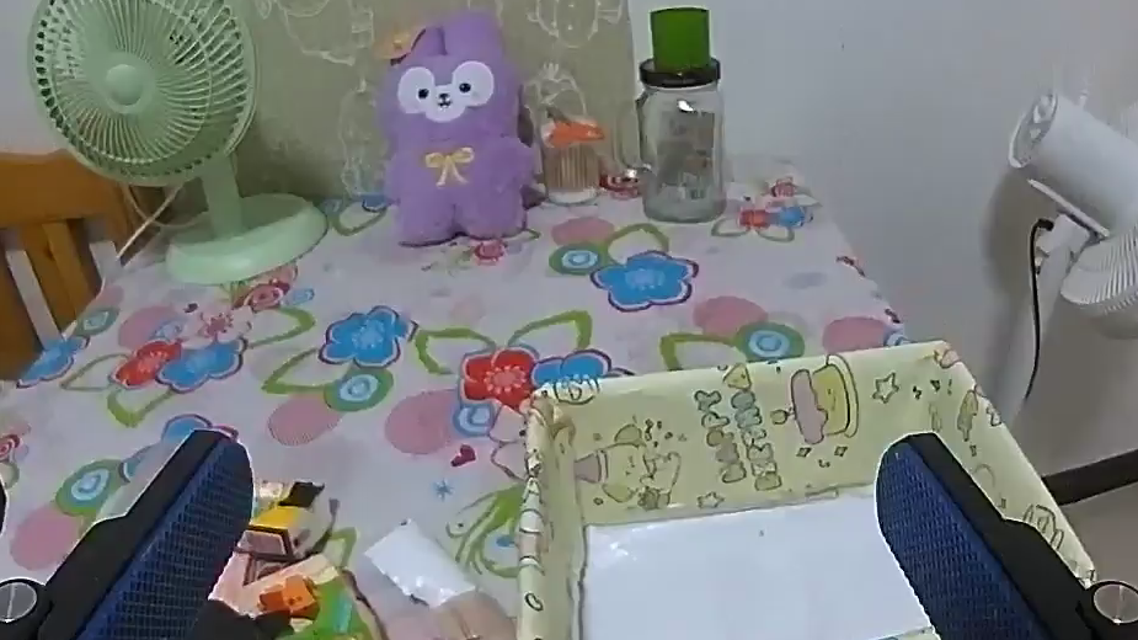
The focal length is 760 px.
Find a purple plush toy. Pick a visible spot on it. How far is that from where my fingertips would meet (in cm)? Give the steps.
Where the fingertips would meet: pixel (569, 432), depth ≈ 12.9 cm
Purple plush toy: pixel (448, 105), depth ≈ 68.6 cm
Ahead = object depth − fingertip depth = 68.6 − 12.9 = 55.7 cm
Right of the fingertips ≈ -10.6 cm
Down from the fingertips ≈ -14.5 cm
Total distance = √(ahead² + right² + down²) = √(55.7² + (-10.6)² + (-14.5)²) = 58.5 cm
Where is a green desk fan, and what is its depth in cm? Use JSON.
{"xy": [140, 48], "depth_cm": 52.7}
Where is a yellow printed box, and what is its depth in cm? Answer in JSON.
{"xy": [701, 443], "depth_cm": 33.4}
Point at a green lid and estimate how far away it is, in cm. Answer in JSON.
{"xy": [680, 32], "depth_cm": 62.7}
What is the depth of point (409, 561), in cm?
33.5
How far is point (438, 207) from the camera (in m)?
0.680
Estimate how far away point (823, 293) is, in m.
0.557
